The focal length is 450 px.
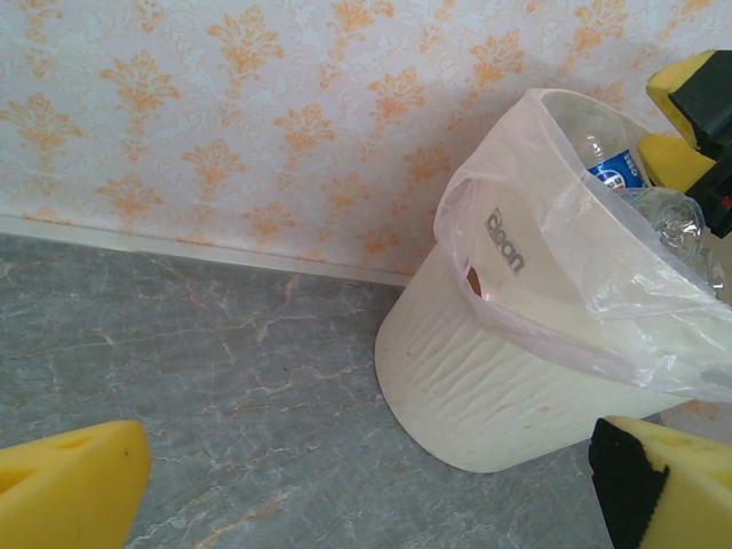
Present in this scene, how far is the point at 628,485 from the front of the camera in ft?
0.266

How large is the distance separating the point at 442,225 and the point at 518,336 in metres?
0.093

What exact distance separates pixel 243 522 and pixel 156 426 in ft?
0.339

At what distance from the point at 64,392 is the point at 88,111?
0.765ft

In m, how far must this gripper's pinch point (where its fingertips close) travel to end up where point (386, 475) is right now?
0.364

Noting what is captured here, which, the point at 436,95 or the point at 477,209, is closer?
the point at 477,209

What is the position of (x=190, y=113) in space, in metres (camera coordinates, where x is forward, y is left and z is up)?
(0.398, 0.151, 0.144)

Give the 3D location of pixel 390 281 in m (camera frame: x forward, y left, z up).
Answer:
(0.603, -0.040, -0.009)

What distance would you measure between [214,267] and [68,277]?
13.5 cm

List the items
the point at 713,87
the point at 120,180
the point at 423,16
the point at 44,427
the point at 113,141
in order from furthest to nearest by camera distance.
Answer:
1. the point at 120,180
2. the point at 113,141
3. the point at 423,16
4. the point at 44,427
5. the point at 713,87

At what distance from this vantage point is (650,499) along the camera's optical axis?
0.247 feet

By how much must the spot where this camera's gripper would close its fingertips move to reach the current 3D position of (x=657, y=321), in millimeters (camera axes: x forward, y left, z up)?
(156, -165, 9)

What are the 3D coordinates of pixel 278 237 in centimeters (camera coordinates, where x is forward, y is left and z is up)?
(53.7, 9.8, 4.6)

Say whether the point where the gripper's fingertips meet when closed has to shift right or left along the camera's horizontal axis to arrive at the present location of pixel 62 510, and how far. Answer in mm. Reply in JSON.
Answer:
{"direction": "left", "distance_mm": 48}

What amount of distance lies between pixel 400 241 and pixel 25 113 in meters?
0.405

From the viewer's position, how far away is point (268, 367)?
440 millimetres

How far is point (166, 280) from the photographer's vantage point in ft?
1.481

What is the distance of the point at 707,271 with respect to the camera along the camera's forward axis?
1.061ft

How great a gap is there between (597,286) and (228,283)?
360mm

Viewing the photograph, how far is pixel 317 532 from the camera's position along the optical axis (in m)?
0.366

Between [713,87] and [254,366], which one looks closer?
[713,87]

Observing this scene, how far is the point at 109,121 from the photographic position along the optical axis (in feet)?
1.276

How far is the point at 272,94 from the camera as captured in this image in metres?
0.398

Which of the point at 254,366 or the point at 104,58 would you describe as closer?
the point at 104,58

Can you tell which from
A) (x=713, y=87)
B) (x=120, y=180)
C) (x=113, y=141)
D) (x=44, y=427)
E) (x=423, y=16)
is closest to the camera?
(x=713, y=87)

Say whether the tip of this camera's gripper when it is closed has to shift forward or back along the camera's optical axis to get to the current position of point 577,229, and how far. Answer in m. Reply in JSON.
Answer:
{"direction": "forward", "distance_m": 0.161}

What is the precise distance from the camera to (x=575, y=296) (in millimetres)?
260
